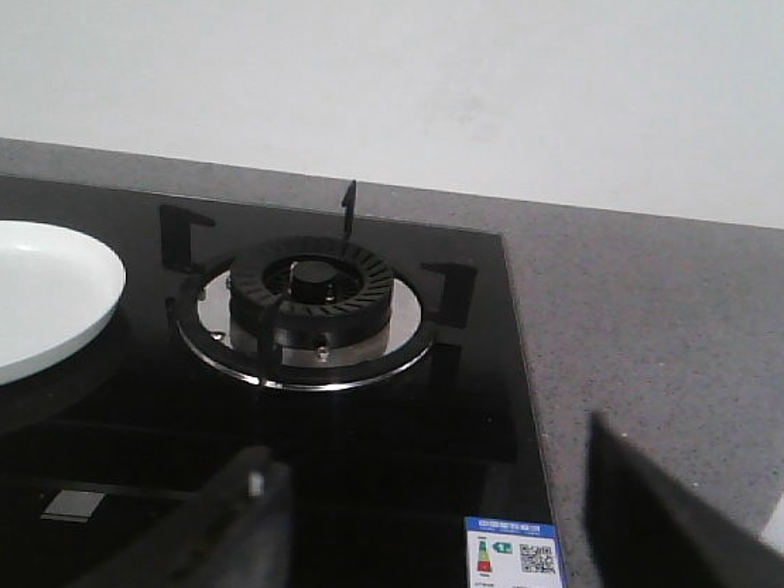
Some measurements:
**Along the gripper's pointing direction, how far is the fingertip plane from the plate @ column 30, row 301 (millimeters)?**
318 millimeters.

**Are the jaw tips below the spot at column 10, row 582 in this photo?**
No.

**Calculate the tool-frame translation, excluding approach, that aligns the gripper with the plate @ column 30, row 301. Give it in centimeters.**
25.4 centimeters to the left and 8.6 centimeters down.

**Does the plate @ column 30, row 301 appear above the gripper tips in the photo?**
Yes.

